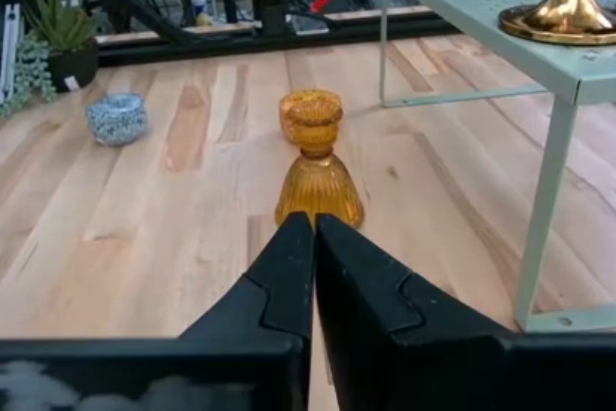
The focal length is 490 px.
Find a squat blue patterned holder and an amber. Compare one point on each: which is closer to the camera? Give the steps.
Squat blue patterned holder: pixel (116, 115), depth ~ 51.1 cm
Amber: pixel (317, 191), depth ~ 36.9 cm
Depths: 36.9 < 51.1
Closer: amber
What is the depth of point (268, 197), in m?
0.414
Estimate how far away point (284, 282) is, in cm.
7.2
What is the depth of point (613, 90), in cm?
20.2
